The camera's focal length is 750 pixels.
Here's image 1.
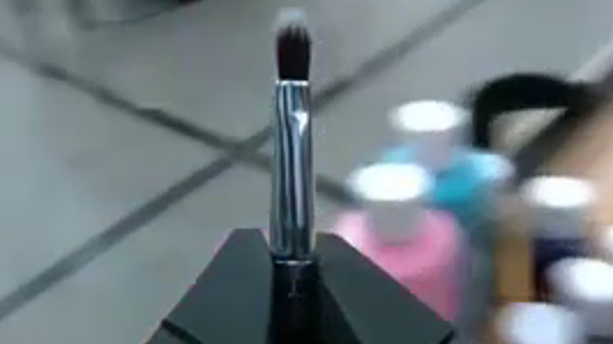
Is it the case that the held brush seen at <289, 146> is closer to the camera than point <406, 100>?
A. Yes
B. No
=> A
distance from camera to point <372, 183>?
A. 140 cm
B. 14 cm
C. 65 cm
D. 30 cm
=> D
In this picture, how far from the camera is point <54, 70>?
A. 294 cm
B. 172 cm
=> A
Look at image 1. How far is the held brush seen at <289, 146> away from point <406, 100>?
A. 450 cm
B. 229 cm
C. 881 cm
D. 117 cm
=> B
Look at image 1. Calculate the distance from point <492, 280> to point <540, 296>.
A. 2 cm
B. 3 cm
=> B
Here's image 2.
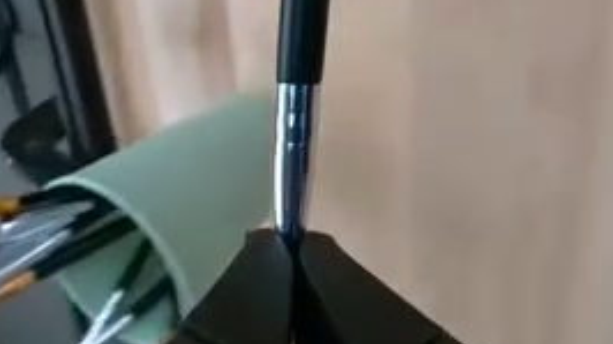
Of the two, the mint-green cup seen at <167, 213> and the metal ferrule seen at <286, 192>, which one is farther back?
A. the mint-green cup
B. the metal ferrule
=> A
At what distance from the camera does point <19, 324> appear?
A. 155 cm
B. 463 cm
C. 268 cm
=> C
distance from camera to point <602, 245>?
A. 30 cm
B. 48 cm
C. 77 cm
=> A
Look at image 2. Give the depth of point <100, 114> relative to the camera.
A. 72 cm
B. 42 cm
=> B
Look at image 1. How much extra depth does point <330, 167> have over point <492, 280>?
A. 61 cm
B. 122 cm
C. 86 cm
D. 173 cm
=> D
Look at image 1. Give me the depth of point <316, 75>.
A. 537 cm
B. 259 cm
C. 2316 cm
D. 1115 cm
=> B
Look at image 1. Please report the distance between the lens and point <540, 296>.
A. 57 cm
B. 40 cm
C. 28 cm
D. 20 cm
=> B
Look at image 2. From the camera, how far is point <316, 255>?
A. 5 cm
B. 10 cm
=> B
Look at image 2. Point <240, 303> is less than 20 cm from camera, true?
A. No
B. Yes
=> B
